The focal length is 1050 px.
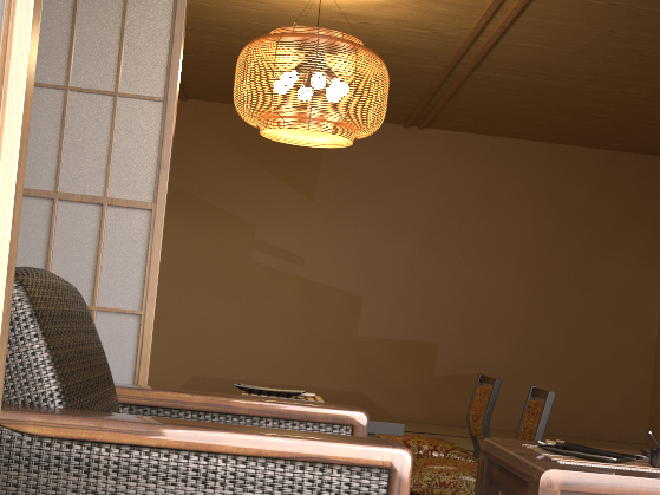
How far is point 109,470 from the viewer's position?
1.70 m

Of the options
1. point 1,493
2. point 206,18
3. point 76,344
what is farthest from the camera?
point 206,18

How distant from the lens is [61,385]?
1854 millimetres

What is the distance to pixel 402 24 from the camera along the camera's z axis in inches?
242

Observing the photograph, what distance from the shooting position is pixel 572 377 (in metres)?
8.94

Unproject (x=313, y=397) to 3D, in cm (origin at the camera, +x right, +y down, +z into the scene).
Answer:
(-8, 77, 530)

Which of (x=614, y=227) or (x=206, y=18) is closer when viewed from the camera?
(x=206, y=18)

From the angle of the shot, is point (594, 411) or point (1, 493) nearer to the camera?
point (1, 493)

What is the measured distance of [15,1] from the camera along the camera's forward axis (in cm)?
125

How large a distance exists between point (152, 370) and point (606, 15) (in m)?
4.83

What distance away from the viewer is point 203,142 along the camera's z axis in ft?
29.2

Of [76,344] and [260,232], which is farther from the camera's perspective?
[260,232]

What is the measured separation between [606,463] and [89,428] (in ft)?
3.35

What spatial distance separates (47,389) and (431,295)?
7.21 m

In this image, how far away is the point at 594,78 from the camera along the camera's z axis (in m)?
6.85

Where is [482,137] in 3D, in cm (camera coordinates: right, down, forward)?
(130, -93, 904)

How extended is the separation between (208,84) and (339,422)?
6.10 metres

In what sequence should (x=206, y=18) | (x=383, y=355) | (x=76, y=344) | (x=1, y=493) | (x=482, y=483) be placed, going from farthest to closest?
(x=383, y=355), (x=206, y=18), (x=482, y=483), (x=76, y=344), (x=1, y=493)

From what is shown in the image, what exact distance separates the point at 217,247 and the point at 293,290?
725 millimetres

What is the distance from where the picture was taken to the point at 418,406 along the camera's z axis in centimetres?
884

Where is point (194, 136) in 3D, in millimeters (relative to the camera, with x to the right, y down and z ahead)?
(-1131, -918, 8881)

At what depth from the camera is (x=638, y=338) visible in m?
9.00

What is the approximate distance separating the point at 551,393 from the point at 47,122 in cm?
246
